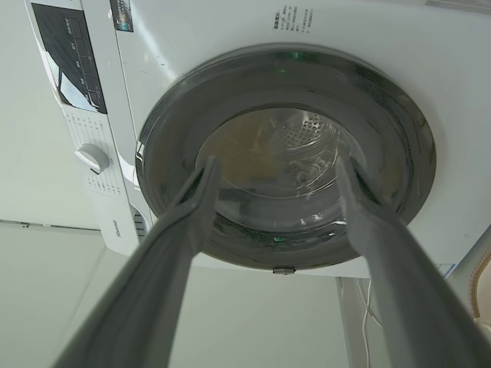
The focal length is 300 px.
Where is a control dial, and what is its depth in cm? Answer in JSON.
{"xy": [90, 153], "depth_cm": 50.0}
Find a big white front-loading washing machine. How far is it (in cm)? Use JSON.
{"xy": [277, 65], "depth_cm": 35.6}
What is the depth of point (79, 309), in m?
1.104
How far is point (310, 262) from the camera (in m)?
0.628
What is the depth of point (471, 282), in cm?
47.9
